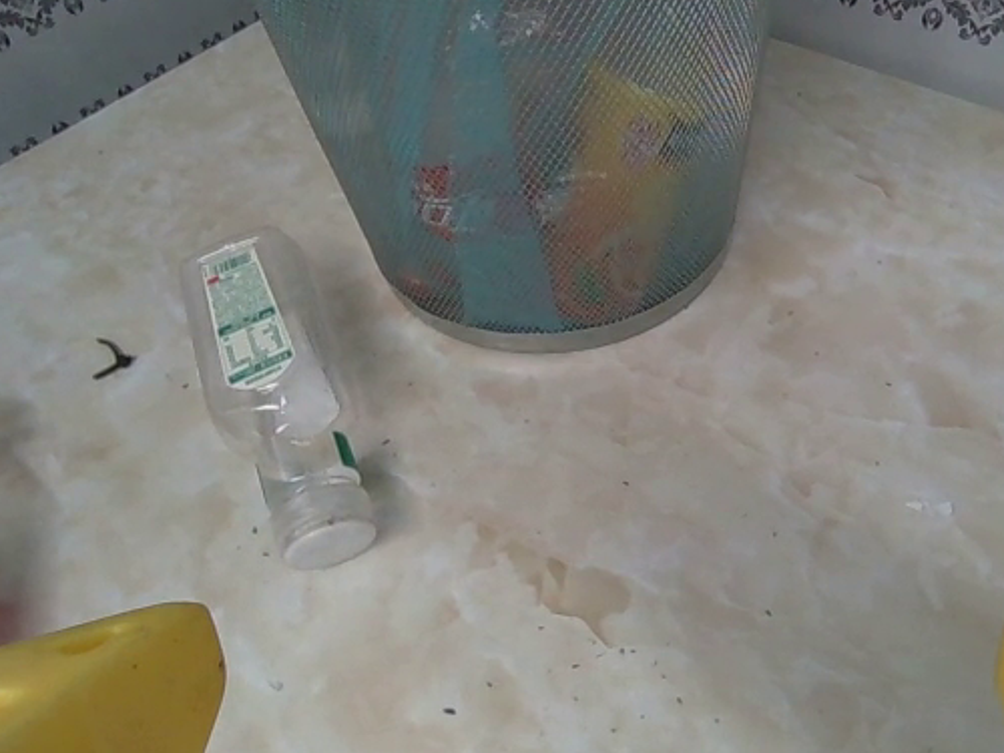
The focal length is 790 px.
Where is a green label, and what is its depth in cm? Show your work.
Position in the image: (254, 340)
Edge pixels: (212, 328), (277, 307)
Apparent span = sqrt((277 - 212)**2 + (328 - 307)**2) = 68 px
Actual span ~ 3.0 cm
Depth = focal length * actual span / apparent span = 790 * 3.0 / 68 = 34.9 cm
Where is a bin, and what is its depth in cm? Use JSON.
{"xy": [521, 73], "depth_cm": 27.4}
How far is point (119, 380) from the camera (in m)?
0.42
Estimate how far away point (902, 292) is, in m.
0.43
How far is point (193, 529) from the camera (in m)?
0.36
